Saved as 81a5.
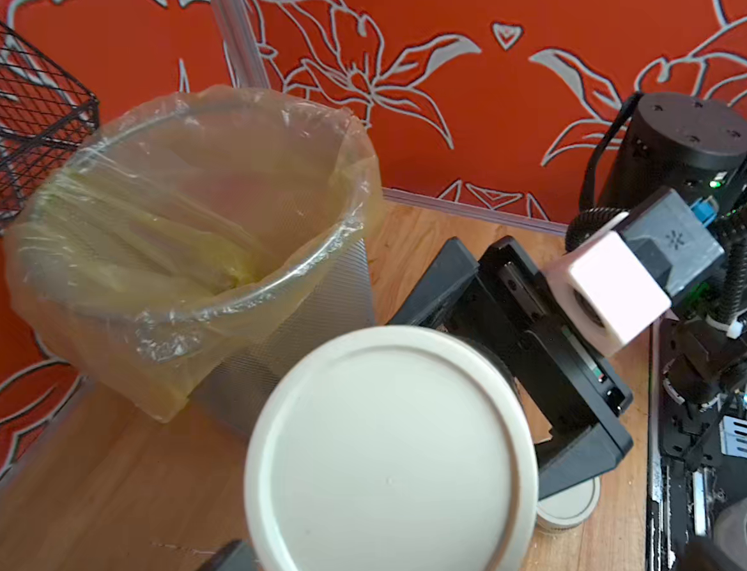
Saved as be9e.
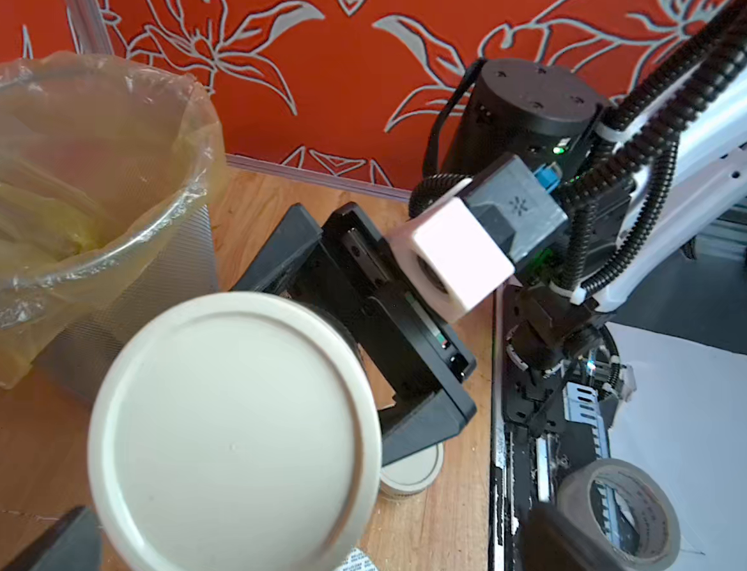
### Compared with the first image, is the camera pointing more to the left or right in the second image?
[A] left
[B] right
B

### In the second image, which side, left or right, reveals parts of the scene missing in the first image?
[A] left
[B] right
B

